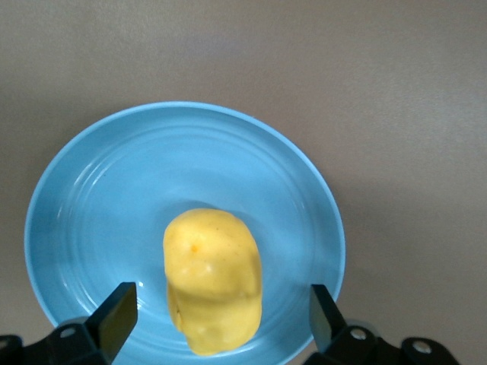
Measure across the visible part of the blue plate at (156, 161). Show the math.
Actual span ≈ 19.1 cm
Opposite edges: (25, 233), (342, 233)
Span in pixels = 342 − 25 = 317 px
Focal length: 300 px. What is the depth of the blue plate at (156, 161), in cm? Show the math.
Depth = focal length × actual span ÷ span in pixels = 300 × 19.1 ÷ 317 = 18.1 cm
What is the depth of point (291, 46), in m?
0.177
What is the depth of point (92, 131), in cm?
16.4
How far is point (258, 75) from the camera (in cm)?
18.1
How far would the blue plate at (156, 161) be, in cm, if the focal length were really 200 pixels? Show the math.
Depth = focal length × actual span ÷ span in pixels = 200 × 19.1 ÷ 317 = 12.1 cm
